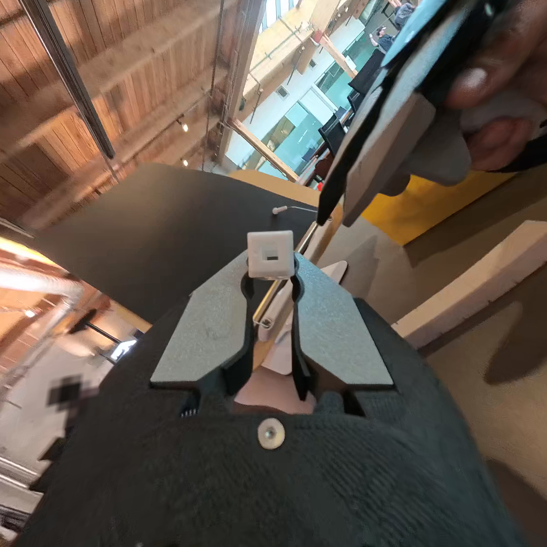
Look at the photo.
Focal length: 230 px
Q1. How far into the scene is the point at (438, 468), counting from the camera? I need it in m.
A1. 0.045 m.

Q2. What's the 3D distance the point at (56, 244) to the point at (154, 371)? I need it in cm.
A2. 46.7 cm.

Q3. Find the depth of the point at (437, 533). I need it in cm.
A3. 3.8 cm.

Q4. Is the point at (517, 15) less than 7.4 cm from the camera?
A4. Nope.

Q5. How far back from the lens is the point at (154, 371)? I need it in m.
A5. 0.066 m.

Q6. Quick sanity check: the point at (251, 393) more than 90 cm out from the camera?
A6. Nope.

